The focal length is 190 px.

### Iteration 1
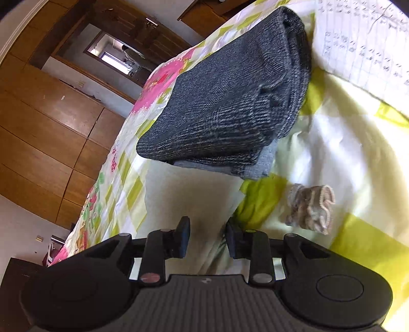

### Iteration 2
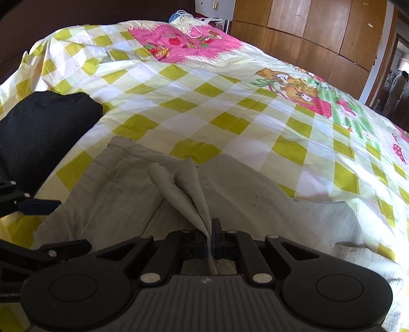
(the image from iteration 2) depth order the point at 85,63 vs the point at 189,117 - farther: the point at 85,63
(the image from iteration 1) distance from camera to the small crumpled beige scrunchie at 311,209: 99 millimeters
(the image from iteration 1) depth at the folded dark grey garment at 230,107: 112 millimeters
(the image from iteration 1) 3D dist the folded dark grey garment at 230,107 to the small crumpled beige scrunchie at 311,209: 79 millimeters
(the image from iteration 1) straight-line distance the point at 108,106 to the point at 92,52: 2327 millimeters
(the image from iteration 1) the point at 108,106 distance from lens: 2048 millimeters
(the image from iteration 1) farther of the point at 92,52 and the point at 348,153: the point at 92,52
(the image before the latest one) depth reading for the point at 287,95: 126 millimeters
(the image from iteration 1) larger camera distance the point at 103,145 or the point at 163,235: the point at 103,145
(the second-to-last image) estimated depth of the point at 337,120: 102 millimeters
